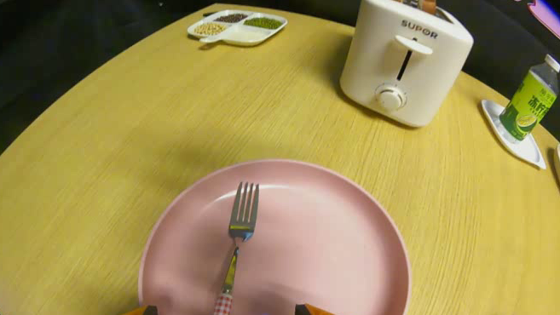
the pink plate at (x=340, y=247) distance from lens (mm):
212
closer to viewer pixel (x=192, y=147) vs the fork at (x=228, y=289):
fork at (x=228, y=289)
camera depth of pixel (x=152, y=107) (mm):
312
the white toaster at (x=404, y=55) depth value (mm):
256
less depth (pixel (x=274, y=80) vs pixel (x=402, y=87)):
pixel (x=402, y=87)
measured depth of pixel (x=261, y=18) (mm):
521
